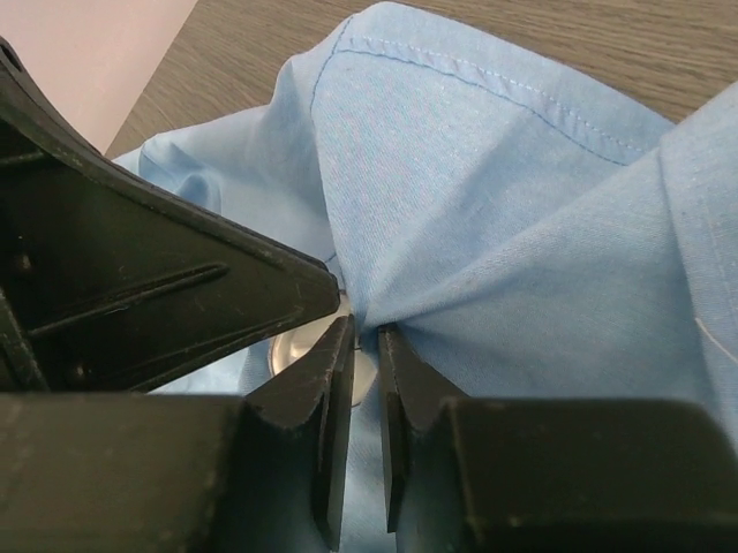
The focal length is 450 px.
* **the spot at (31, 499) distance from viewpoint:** 3 cm
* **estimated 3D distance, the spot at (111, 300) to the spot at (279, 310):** 4 cm
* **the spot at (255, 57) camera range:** 27 cm
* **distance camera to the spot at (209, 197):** 24 cm
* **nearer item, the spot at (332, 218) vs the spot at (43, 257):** the spot at (43, 257)
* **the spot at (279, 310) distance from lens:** 13 cm
